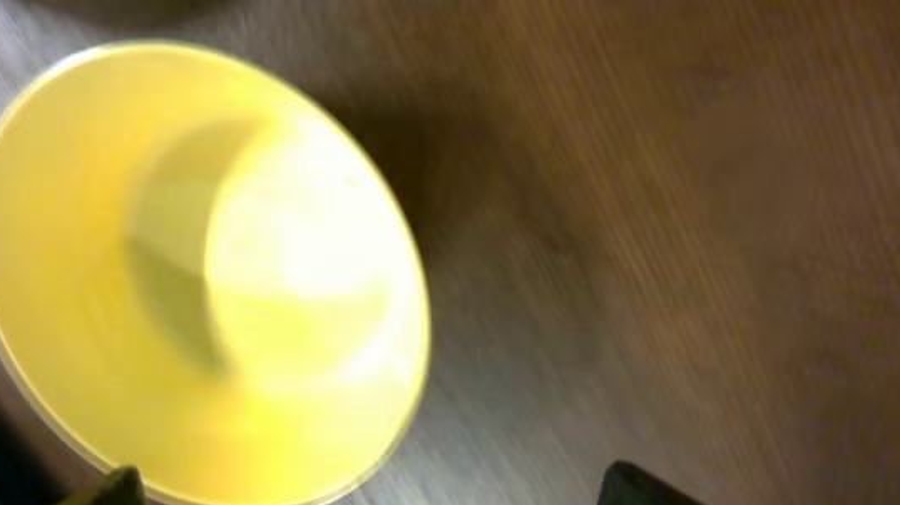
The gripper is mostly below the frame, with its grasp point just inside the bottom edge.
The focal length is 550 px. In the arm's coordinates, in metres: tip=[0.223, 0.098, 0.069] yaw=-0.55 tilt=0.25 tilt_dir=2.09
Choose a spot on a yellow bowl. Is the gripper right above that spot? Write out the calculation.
Yellow bowl: pixel (201, 285)
Where the gripper would land: (433, 329)
Gap right in the picture ~ -0.076 m
Gap up in the picture ~ 0.010 m
Picture right, in the arm's axes = (cos(yaw), sin(yaw)) = (cos(-0.55), sin(-0.55)) = (0.853, -0.523)
Picture up, in the arm's axes = (-sin(yaw), cos(yaw)) = (0.523, 0.853)
Move = gap right * picture right + gap up * picture up = -0.076 * (0.853, -0.523) + 0.010 * (0.523, 0.853) = (-0.060, 0.048) m
New position = tip + move = (0.223, 0.098) + (-0.060, 0.048) = (0.163, 0.146) m
Length of the move = sqrt((-0.060)**2 + 0.048**2) = 0.077 m
Lined up (within 0.02 m)? 0.077 >= 0.02, so no
